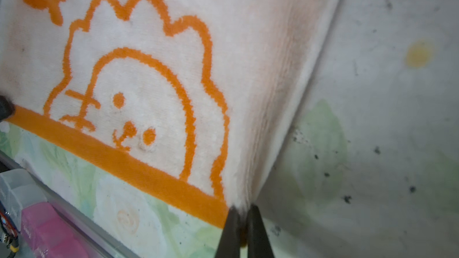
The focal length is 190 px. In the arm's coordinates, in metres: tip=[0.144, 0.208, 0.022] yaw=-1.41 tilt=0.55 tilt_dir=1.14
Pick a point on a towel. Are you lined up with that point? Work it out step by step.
Towel: at (161, 29)
Where the gripper would land: (250, 203)
Gap right in the image ≈ -0.053 m
Gap up in the image ≈ 0.087 m
Image right, in the arm's axes = (cos(yaw), sin(yaw)) = (cos(-1.41), sin(-1.41)) = (0.160, -0.987)
Image up, in the arm's axes = (-sin(yaw), cos(yaw)) = (0.987, 0.160)
Move = gap right · image right + gap up · image up = -0.053 · (0.160, -0.987) + 0.087 · (0.987, 0.160) = (0.077, 0.066) m
Goal = tip + move = (0.144, 0.208) + (0.077, 0.066) = (0.221, 0.274) m
Distance to move = √(0.077² + 0.066²) = 0.101 m
Lined up (within 0.02 m)? 0.101 ≥ 0.02, so no
